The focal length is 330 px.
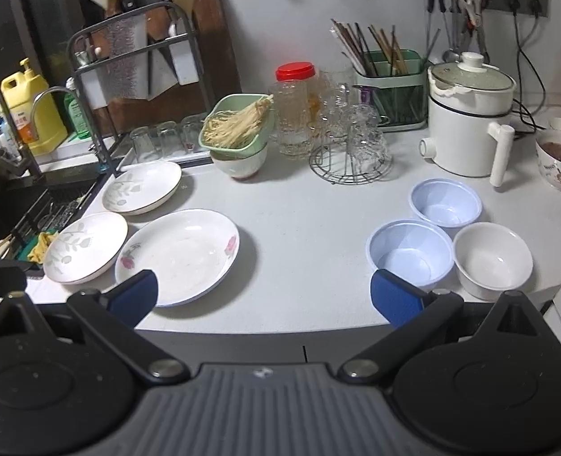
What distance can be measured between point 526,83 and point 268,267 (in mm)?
883

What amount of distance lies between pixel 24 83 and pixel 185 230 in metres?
0.800

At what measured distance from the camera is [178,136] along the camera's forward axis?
2.451 ft

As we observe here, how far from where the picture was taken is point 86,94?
1.967 feet

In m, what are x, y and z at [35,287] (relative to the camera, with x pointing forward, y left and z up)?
(0.490, 0.455, -0.126)

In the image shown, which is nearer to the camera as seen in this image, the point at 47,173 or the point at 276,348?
the point at 276,348

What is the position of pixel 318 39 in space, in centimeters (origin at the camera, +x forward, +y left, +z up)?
(67.5, -9.4, 43.4)

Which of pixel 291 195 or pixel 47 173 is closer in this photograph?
pixel 291 195

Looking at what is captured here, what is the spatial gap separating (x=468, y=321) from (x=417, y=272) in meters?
0.365

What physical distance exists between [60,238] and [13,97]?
0.634m

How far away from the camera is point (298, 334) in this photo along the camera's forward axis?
1.278 ft

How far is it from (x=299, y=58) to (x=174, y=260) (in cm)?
54.0

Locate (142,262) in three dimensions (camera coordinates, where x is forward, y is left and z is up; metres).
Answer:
(0.498, 0.220, -0.058)

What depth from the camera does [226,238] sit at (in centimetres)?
50.5

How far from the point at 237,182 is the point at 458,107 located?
0.440 metres

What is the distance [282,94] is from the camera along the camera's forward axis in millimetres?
596

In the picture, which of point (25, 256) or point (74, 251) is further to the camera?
point (25, 256)

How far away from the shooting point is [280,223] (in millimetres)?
542

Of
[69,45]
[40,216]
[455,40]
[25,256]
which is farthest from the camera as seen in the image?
[40,216]

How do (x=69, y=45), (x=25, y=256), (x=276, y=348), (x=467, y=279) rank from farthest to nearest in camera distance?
(x=25, y=256) > (x=69, y=45) > (x=276, y=348) > (x=467, y=279)

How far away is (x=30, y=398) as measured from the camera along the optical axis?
1.55 inches

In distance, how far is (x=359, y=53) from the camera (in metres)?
0.605

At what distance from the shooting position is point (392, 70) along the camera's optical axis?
61.1cm
